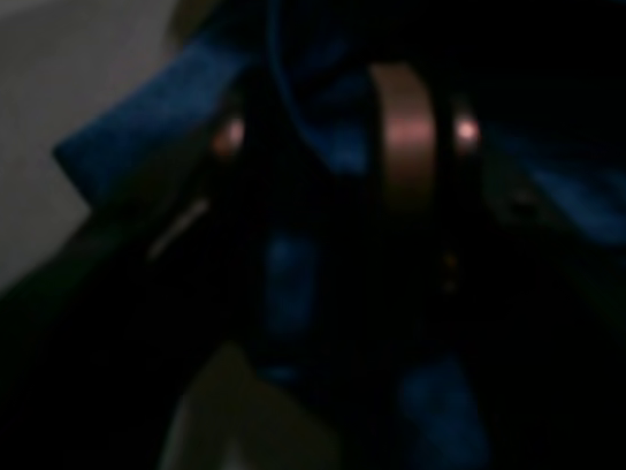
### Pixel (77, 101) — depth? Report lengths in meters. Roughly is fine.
0.15 m or so.

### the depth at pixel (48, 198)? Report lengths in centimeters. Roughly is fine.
Maybe 15 cm.

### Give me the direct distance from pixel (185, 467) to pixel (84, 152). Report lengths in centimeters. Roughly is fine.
About 8 cm apart.

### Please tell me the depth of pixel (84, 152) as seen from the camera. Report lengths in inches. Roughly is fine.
The camera is 4 in from pixel (84, 152).

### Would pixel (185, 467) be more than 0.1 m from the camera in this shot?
Yes

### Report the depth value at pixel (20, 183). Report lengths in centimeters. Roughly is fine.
Maybe 15 cm.

